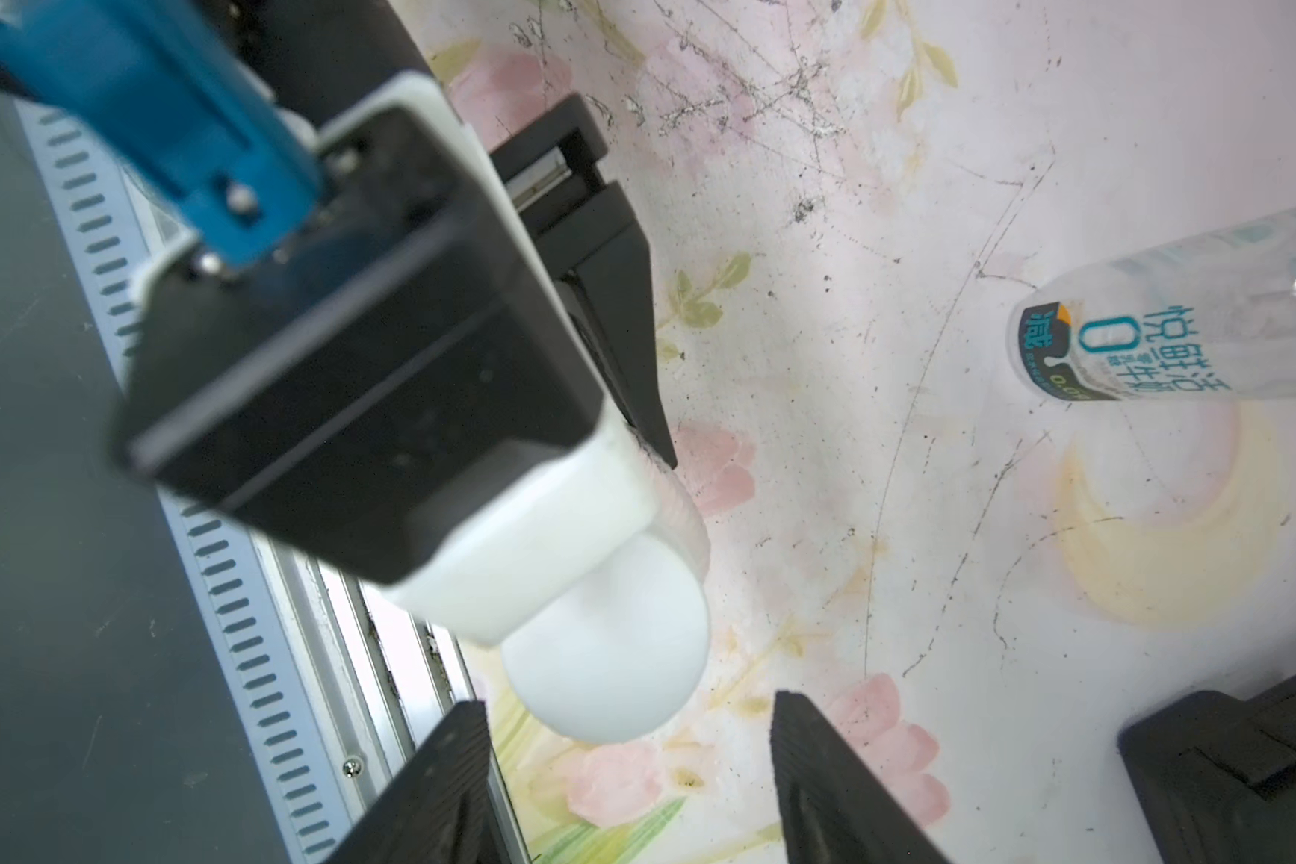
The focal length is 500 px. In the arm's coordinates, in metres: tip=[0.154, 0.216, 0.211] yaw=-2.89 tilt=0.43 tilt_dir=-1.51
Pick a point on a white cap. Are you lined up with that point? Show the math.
White cap: pixel (613, 645)
Spot straight below the gripper: (628, 724)
Gap right in the image ≈ -0.004 m
Gap up in the image ≈ 0.018 m
Image right, in the arm's axes = (cos(yaw), sin(yaw)) = (cos(-2.89), sin(-2.89)) = (-0.969, -0.249)
Image up, in the arm's axes = (-sin(yaw), cos(yaw)) = (0.249, -0.969)
Move = gap right × image right + gap up × image up = -0.004 × (-0.969, -0.249) + 0.018 × (0.249, -0.969) = (0.008, -0.016) m
Goal = tip + move = (0.154, 0.216) + (0.008, -0.016) = (0.162, 0.200) m
Length of the move = √(0.008² + (-0.016)²) = 0.018 m
Lined up (within 0.02 m)? 0.018 < 0.02, so yes
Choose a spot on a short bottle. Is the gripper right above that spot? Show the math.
Short bottle: pixel (1171, 326)
Spot straight below the gripper: (628, 724)
Gap right in the image ≈ 0.240 m
Gap up in the image ≈ 0.092 m
Image right, in the arm's axes = (cos(yaw), sin(yaw)) = (cos(-2.89), sin(-2.89)) = (-0.969, -0.249)
Image up, in the arm's axes = (-sin(yaw), cos(yaw)) = (0.249, -0.969)
Move = gap right × image right + gap up × image up = 0.240 × (-0.969, -0.249) + 0.092 × (0.249, -0.969) = (-0.210, -0.149) m
Goal = tip + move = (0.154, 0.216) + (-0.210, -0.149) = (-0.056, 0.067) m
Length of the move = √((-0.210)² + (-0.149)²) = 0.257 m
Lined up (within 0.02 m)? 0.257 ≥ 0.02, so no
